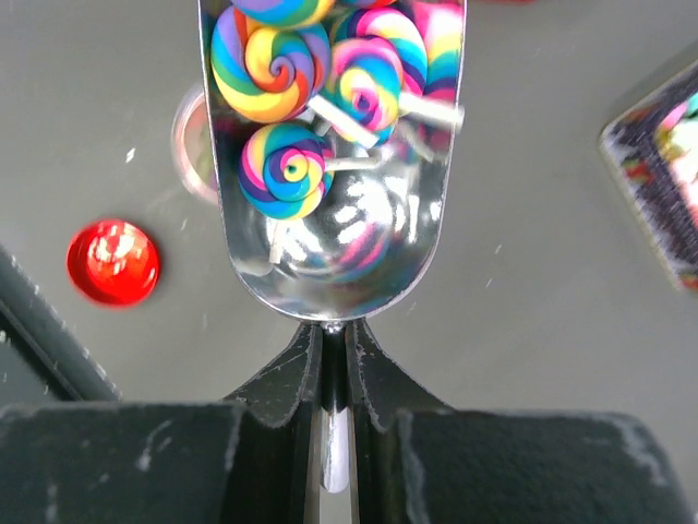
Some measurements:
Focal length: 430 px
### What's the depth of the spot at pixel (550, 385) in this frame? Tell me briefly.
The spot at pixel (550, 385) is at a depth of 379mm.

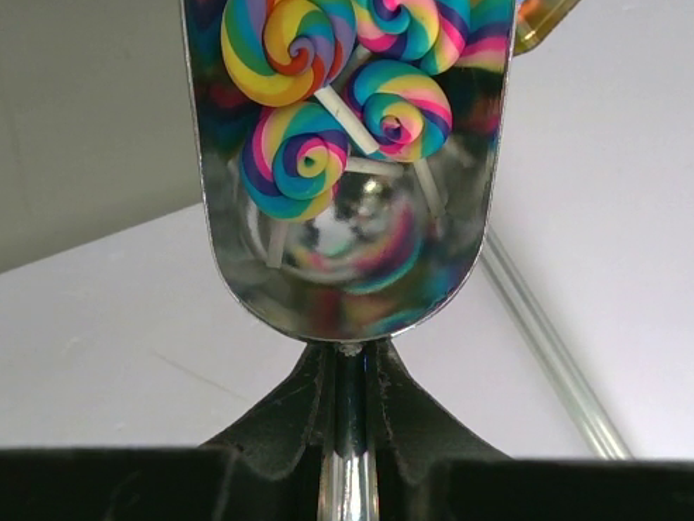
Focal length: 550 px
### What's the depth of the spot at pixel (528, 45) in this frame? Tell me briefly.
The spot at pixel (528, 45) is at a depth of 521mm.

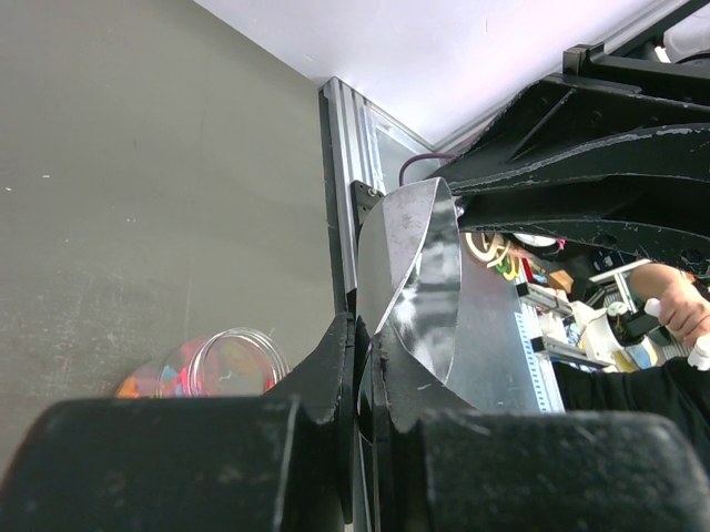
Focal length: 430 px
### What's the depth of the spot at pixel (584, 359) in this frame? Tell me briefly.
The spot at pixel (584, 359) is at a depth of 1029mm.

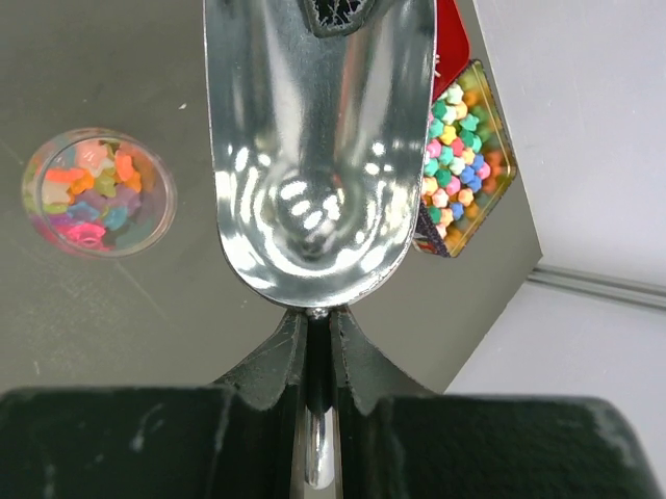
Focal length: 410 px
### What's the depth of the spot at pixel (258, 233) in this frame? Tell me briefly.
The spot at pixel (258, 233) is at a depth of 124mm.

